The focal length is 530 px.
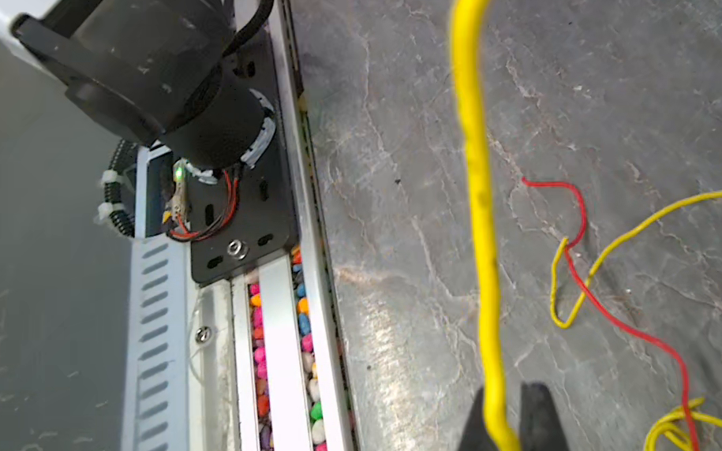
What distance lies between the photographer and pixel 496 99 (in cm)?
36.1

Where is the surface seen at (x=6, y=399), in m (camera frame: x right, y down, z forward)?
(-0.210, 0.093, 0.434)

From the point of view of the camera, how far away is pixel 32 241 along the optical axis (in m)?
0.481

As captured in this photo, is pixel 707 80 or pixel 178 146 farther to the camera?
pixel 178 146

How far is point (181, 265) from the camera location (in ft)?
1.369

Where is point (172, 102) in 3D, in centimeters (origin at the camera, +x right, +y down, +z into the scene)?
(-9.9, -6.6, 32.4)

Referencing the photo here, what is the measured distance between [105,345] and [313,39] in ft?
0.803

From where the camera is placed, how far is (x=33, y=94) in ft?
1.822

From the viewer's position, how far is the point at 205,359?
0.383 metres

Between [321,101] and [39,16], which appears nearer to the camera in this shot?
[39,16]

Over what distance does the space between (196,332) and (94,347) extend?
0.073m

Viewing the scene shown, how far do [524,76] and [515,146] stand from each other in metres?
0.054

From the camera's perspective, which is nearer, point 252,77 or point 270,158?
point 270,158

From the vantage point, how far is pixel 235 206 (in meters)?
0.404

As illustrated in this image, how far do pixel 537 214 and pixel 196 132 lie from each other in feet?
0.736

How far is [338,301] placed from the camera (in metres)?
0.362

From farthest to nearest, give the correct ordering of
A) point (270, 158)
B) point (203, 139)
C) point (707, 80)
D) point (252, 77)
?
point (252, 77)
point (270, 158)
point (203, 139)
point (707, 80)

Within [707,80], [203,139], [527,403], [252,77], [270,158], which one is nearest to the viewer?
[527,403]

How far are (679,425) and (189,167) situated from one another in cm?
35.2

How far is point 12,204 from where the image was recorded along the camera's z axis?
19.91 inches

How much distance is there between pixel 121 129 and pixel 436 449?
0.981 feet

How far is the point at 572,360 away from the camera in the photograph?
28.6 cm

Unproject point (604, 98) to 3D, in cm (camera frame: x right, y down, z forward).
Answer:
(16.2, -7.8, 32.5)
